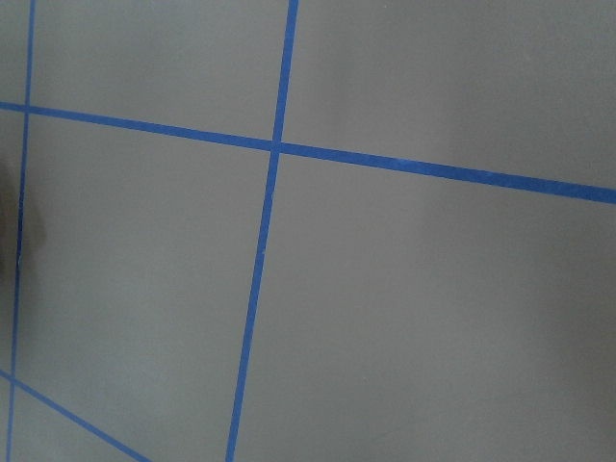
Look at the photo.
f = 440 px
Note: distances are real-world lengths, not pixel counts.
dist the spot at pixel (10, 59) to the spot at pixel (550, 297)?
about 0.712 m
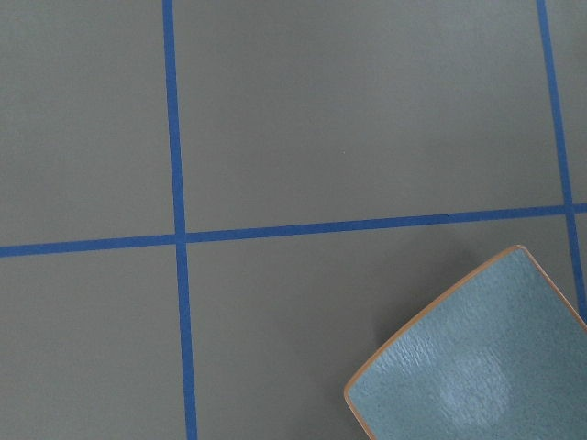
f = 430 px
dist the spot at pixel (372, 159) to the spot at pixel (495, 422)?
about 0.270 m
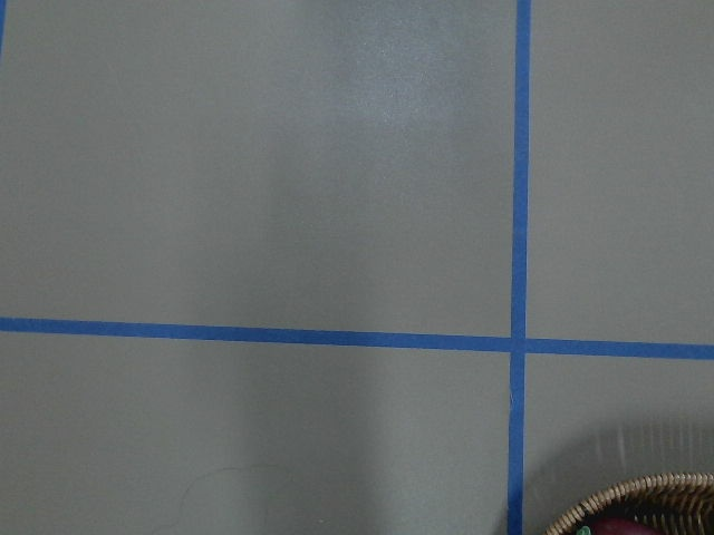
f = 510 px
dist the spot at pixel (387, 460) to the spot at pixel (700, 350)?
about 0.226 m
